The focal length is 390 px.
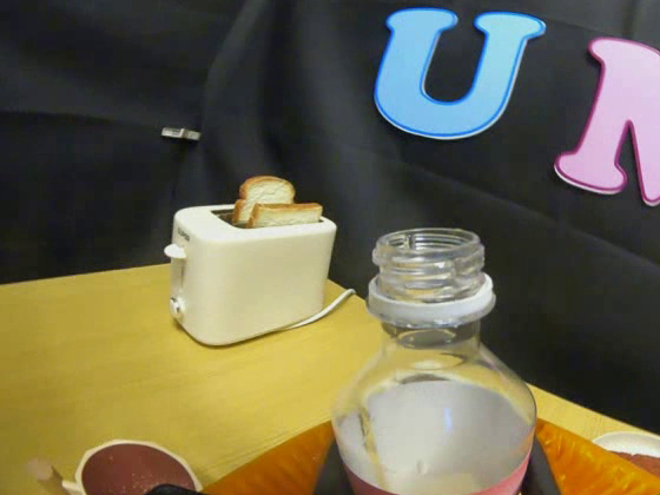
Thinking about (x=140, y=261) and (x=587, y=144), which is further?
(x=140, y=261)

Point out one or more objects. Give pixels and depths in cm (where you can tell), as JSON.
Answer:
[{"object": "toaster", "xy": [251, 277], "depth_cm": 44.4}, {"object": "table", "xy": [33, 365]}, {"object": "small white dish", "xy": [652, 457], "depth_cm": 24.6}, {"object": "bottle", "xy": [434, 423], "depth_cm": 8.7}]

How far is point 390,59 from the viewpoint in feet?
2.181

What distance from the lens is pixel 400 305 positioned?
3.52 inches

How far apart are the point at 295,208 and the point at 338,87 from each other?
1.376 feet

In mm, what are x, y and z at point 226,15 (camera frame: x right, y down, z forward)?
(-384, -794, 953)

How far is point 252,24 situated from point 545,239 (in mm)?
1051

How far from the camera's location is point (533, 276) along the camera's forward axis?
20.71 inches

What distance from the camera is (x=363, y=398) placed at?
0.325 feet

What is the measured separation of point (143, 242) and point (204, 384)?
0.866 metres

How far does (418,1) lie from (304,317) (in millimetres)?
706

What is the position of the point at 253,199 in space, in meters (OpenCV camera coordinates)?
(-0.100, -0.069, 0.487)

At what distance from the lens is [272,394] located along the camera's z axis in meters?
0.381

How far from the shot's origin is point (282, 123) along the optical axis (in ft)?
2.870

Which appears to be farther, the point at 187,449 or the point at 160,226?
the point at 160,226

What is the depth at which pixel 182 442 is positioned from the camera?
11.43 inches

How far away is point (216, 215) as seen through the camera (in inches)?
19.37
